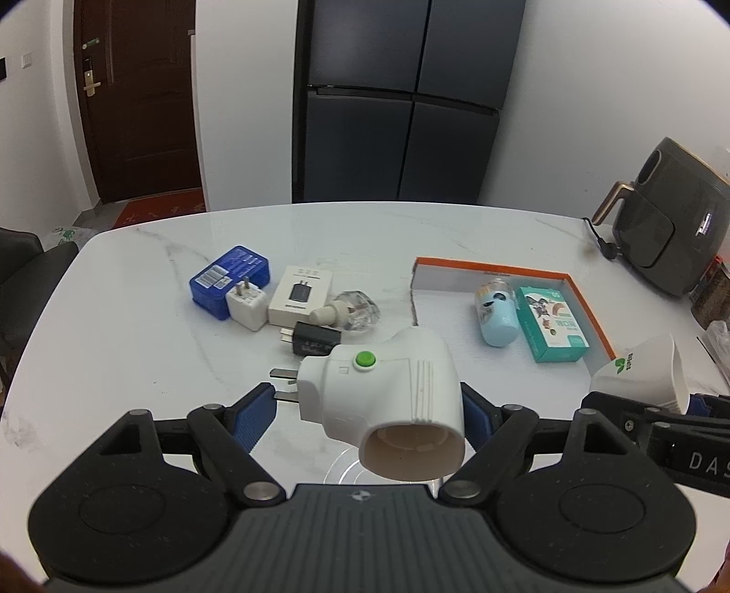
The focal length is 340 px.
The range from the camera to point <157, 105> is 4.6 ft.
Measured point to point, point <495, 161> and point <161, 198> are 6.3 ft apart.
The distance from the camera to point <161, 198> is 6.0 ft.
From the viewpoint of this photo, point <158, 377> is 1.0 ft away.
